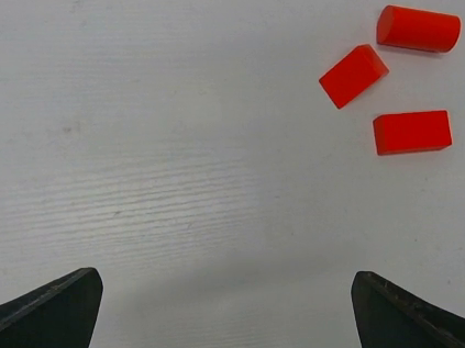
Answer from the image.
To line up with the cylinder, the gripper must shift right.
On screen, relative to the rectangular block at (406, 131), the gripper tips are lower.
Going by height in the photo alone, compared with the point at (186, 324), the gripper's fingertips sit higher.
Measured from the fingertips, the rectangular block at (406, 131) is 19.9 centimeters away.
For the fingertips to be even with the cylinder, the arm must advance 20.1 centimeters.
